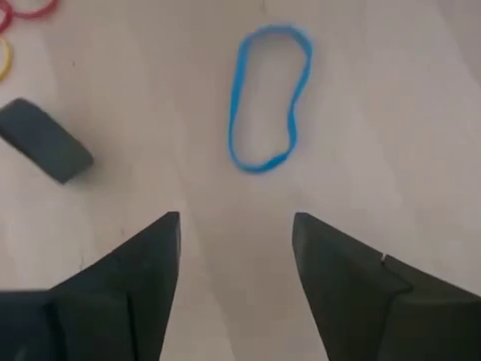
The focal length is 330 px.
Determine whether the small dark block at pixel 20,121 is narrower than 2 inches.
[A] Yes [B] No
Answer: [A]
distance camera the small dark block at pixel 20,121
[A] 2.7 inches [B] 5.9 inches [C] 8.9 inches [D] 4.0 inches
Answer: [B]
